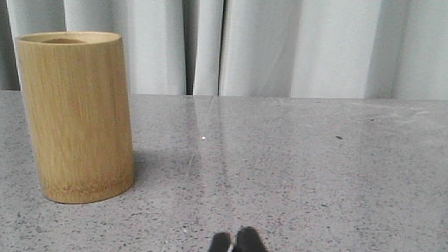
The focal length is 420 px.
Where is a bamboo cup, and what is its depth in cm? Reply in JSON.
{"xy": [74, 79], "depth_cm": 30.7}
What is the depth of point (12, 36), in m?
0.670
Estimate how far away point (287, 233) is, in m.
0.309
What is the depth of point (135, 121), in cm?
55.4
